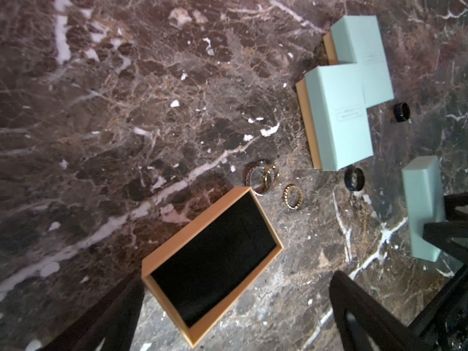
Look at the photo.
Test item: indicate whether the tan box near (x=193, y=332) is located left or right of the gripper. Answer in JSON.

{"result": "left"}

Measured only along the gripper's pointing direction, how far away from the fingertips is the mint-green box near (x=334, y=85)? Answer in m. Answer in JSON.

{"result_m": 0.110}

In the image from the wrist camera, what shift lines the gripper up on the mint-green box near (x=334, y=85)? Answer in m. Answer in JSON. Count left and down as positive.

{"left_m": -0.081, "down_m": -0.073}

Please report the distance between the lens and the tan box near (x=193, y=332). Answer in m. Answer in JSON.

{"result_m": 0.107}

